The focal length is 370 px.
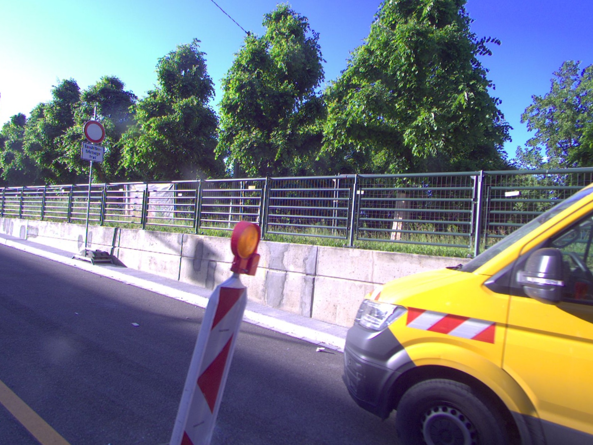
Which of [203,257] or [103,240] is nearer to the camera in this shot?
[203,257]

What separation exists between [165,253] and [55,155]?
2396cm

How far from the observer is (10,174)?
30.6 m

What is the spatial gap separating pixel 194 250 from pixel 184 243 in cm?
39

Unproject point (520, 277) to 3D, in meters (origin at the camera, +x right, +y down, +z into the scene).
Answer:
(1.40, 0.33, 2.33)

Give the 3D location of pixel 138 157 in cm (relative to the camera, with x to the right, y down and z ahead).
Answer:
(-806, -317, 1843)

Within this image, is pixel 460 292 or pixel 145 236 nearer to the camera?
pixel 460 292

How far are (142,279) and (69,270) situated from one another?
2.17 m

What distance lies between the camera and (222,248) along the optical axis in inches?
296

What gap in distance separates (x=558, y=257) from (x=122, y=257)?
31.3ft

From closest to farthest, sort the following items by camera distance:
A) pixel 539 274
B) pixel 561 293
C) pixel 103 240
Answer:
1. pixel 561 293
2. pixel 539 274
3. pixel 103 240

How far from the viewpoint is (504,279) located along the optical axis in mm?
2375

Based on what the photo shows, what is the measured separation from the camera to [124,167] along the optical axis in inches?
821

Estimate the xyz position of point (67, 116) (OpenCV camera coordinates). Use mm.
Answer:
(-17355, -7708, 27317)

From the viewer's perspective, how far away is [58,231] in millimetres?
11485

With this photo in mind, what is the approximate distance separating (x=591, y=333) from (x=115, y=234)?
10.0 metres

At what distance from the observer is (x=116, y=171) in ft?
80.2

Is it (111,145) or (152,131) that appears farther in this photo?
(111,145)

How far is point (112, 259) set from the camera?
9644 mm

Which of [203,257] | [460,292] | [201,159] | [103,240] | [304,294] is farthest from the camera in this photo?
[201,159]

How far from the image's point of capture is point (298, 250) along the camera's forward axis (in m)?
6.56

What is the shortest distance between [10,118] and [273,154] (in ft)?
119

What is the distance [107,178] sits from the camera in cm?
2424
